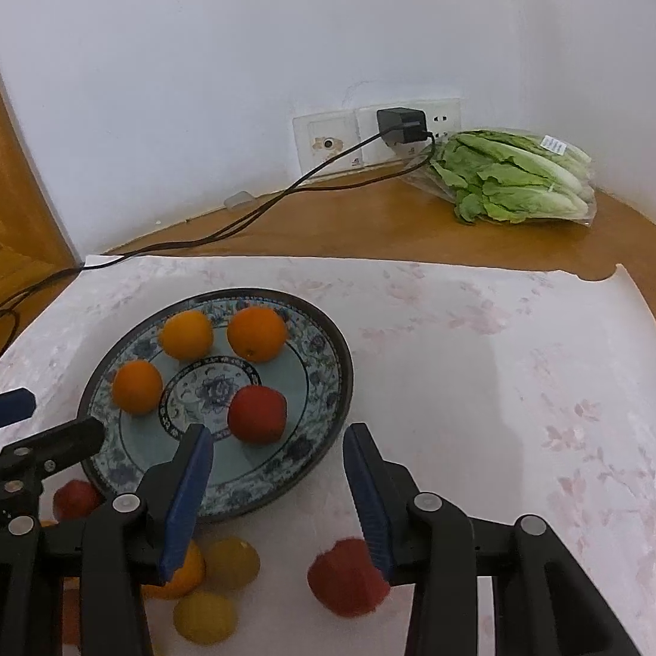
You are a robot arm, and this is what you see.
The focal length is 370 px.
Tell me which of the blue-patterned plate and the plugged-in charger @ column 399, row 124 sits nearer to the lens.
The blue-patterned plate.
Would you mind estimating how wide the red fruit @ column 257, row 410 is?
2.9 centimeters.
I need to know which of the small brown-green round fruit @ column 231, row 560 and the red fruit @ column 257, row 410 is farther from the camera.
The red fruit.
